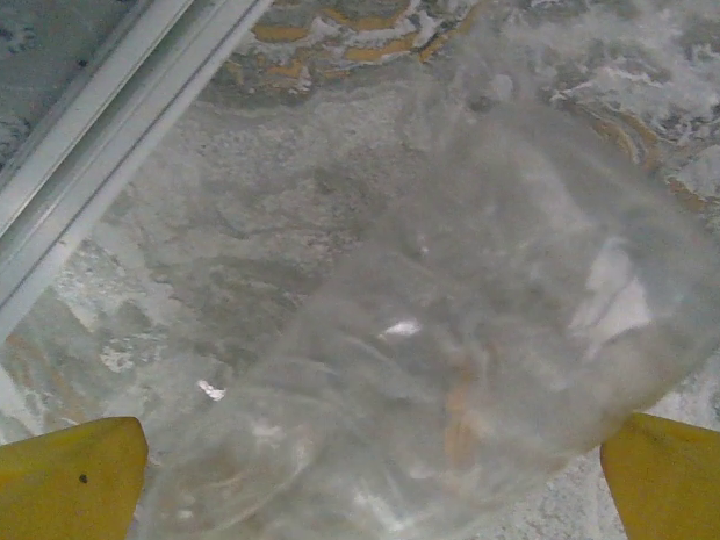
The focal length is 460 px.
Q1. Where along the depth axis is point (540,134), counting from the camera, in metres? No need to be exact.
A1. Somewhere near 0.12 m.

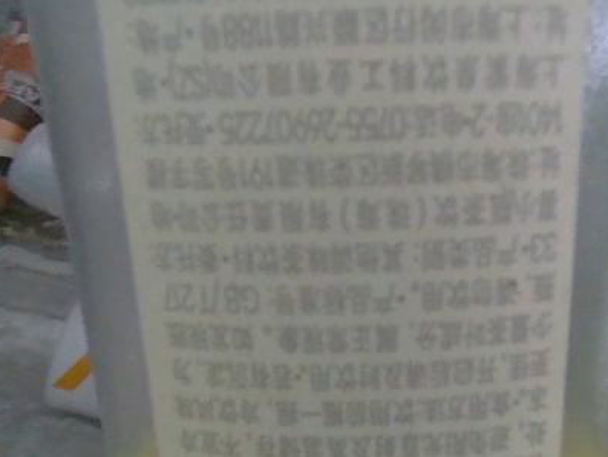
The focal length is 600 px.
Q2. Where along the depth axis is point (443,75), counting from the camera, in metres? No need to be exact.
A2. Somewhere near 0.04 m.

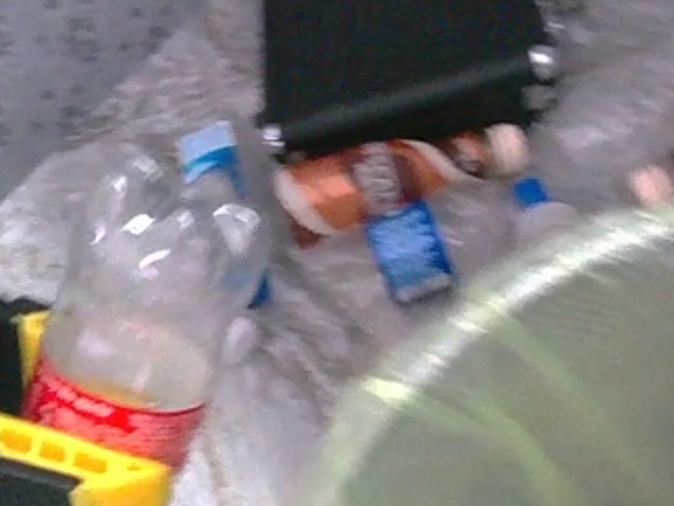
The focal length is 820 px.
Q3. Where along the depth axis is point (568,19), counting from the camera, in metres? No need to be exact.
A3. Somewhere near 0.61 m.

